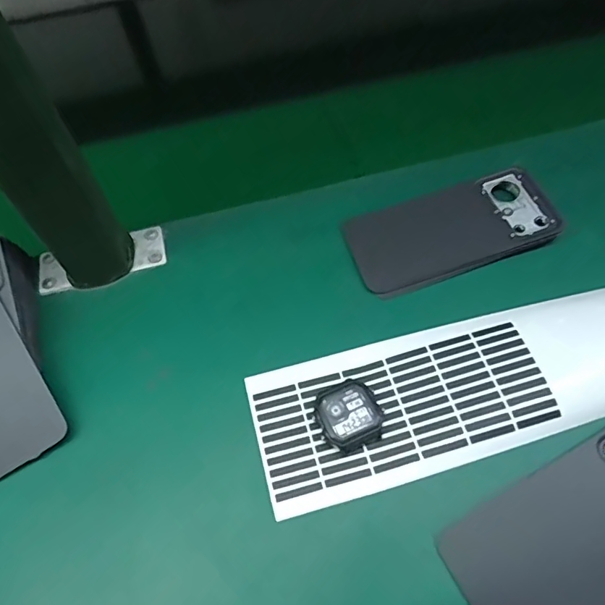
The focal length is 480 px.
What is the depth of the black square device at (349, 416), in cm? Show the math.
Edges: (329, 386), (360, 448)
True size ≈ 4.5 cm
Size in pixels = sqrt((360 - 329)^2 + (448 - 386)^2) = 69 px
Depth = focal length * true size / size in pixels = 480 * 4.5 / 69 = 31.3 cm
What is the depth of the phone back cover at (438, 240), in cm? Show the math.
Edges: (355, 266), (551, 203)
True size ≈ 16.1 cm
Size in pixels = sqrt((551 - 355)^2 + (266 - 203)^2) = 206 px
Depth = focal length * true size / size in pixels = 480 * 16.1 / 206 = 37.5 cm
